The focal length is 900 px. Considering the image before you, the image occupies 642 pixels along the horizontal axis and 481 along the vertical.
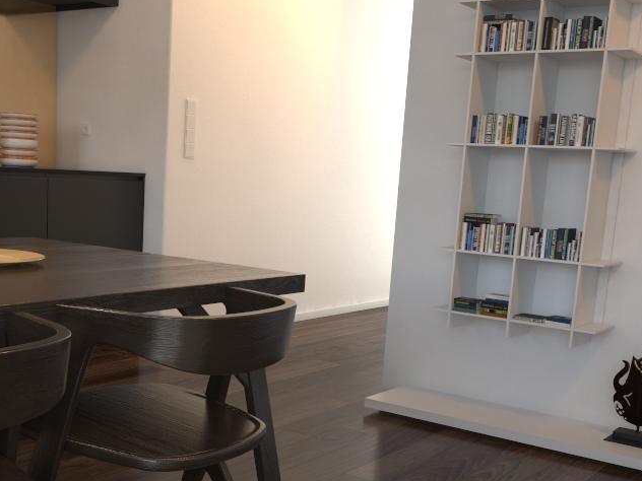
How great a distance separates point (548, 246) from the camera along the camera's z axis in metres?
3.33

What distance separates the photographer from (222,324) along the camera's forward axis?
1.61 metres

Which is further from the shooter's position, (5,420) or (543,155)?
(543,155)

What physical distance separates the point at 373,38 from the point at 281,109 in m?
1.12

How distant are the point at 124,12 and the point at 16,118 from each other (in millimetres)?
790

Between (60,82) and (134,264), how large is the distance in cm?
304

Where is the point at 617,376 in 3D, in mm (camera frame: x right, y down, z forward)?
(1053, 489, 3246)

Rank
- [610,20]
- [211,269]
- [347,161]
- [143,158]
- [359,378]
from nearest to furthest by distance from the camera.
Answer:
[211,269] → [610,20] → [359,378] → [143,158] → [347,161]

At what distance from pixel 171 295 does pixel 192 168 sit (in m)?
2.95

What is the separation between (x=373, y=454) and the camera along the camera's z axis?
3039 mm

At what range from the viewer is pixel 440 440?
3259 mm

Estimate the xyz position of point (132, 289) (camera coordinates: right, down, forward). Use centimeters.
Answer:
(-39, 10, 183)

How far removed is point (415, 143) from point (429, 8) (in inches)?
21.0

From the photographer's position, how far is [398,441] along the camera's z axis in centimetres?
321

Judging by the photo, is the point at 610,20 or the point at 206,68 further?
the point at 206,68

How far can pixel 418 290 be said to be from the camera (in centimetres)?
384

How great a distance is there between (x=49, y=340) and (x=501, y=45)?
8.24ft

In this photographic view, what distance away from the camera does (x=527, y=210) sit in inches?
134

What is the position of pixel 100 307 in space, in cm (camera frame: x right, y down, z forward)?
(-43, 13, 173)

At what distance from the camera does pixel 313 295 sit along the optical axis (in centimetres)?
588

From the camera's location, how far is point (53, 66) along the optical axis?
501cm

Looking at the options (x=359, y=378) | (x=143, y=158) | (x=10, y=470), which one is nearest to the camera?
(x=10, y=470)

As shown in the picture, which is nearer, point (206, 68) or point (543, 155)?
point (543, 155)
